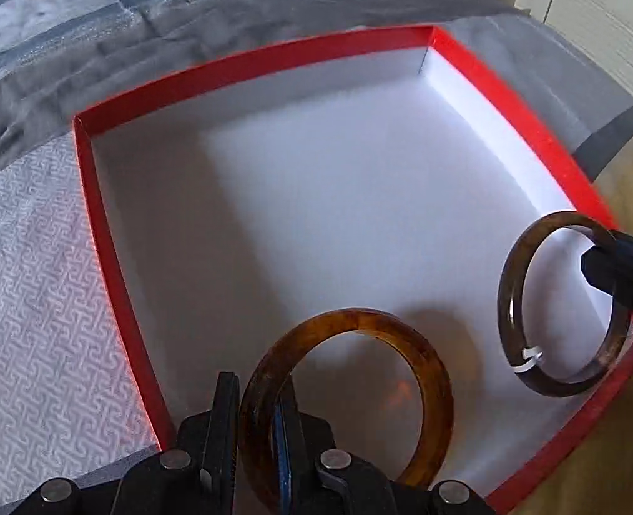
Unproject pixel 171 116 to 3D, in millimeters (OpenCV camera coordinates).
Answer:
(-66, -68, 164)

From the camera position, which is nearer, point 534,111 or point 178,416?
point 178,416

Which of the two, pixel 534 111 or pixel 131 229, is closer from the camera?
pixel 131 229

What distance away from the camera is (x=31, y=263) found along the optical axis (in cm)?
14.4

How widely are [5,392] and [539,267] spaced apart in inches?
9.75

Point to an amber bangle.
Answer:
(427, 365)

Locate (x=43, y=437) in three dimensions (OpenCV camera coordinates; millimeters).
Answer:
(-101, 67, 106)

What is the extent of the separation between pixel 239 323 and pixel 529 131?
0.565 feet

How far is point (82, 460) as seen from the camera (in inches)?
4.14

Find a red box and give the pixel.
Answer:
(114, 260)

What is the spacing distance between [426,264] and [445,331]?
0.030 metres

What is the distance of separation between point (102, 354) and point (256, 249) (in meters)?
0.076

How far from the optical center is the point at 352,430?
124mm

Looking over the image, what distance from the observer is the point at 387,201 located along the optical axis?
0.177 metres

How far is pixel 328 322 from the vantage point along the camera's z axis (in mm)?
124

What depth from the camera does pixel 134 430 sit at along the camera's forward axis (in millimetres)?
115

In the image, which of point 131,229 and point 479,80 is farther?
point 479,80

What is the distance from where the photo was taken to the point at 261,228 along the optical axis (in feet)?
0.534

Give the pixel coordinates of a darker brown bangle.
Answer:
[510,297]

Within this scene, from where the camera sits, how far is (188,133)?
0.575ft
